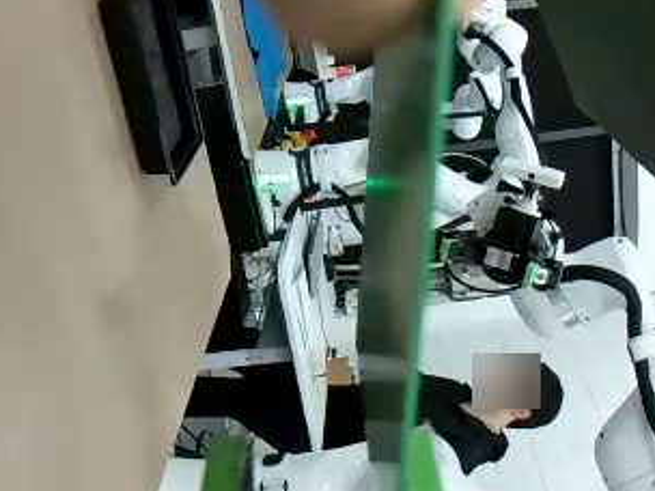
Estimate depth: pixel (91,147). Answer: 0.576 m.
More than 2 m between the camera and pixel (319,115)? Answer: Yes.
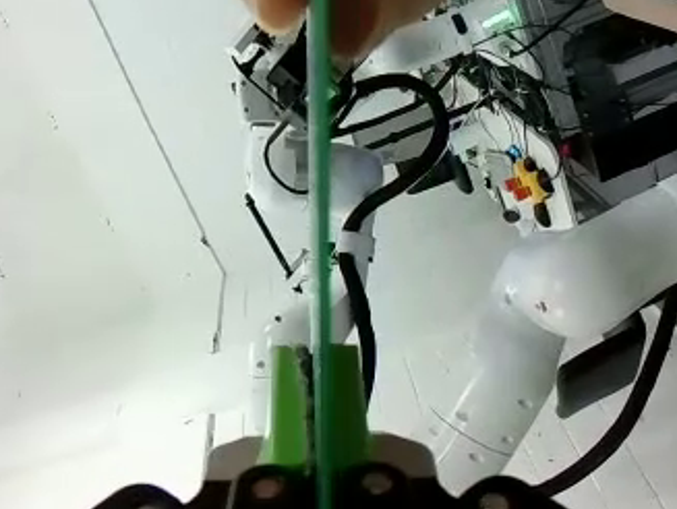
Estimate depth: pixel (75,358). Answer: 5.204 m.
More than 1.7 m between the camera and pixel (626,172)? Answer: Yes.
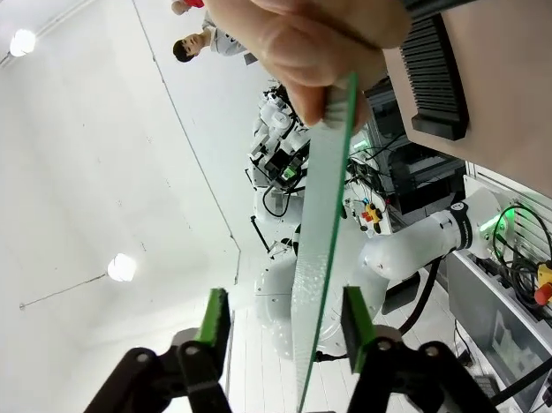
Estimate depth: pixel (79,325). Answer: 4.528 m.
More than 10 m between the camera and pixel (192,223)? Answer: No.
